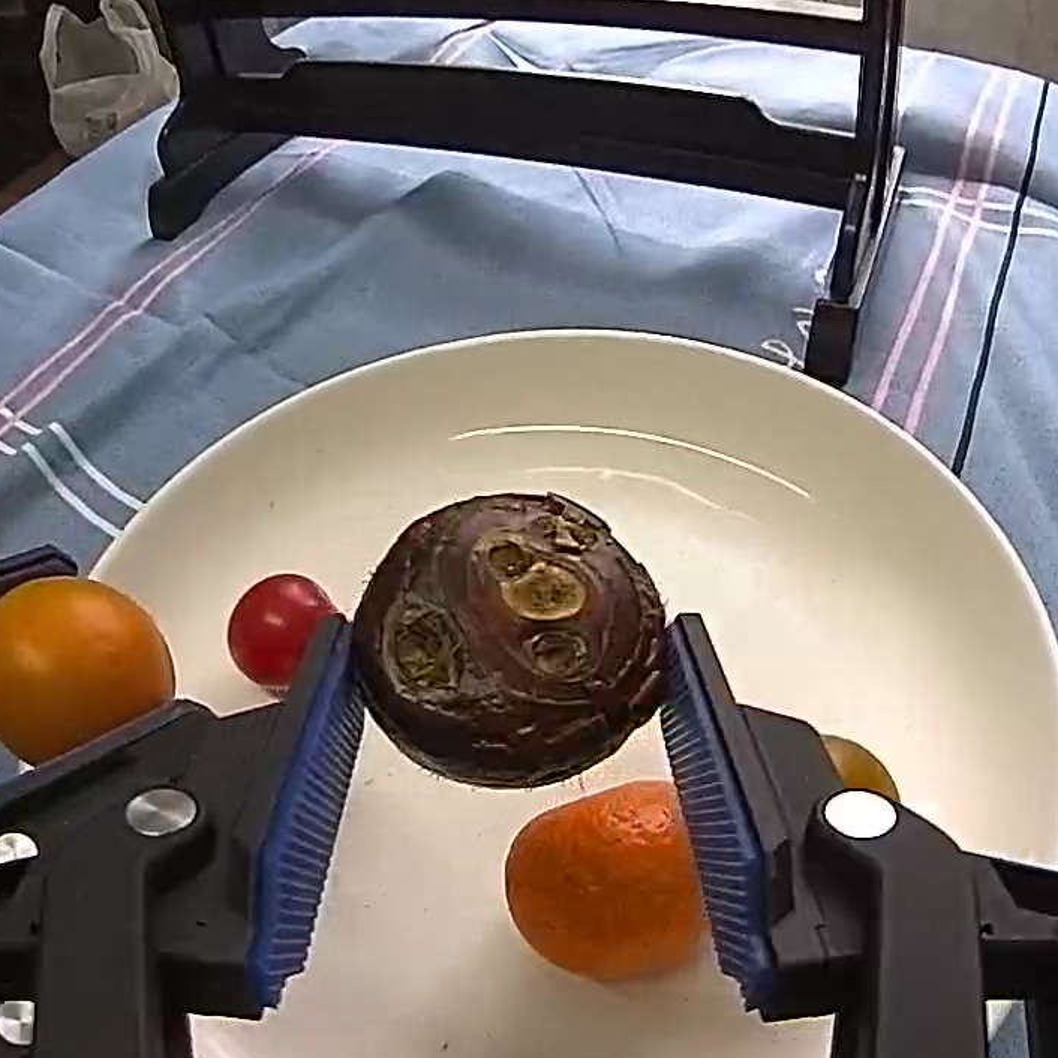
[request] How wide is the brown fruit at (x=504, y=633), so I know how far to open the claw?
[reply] The brown fruit at (x=504, y=633): about 3.8cm.
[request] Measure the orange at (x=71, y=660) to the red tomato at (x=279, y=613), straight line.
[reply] Close to 8.7cm.
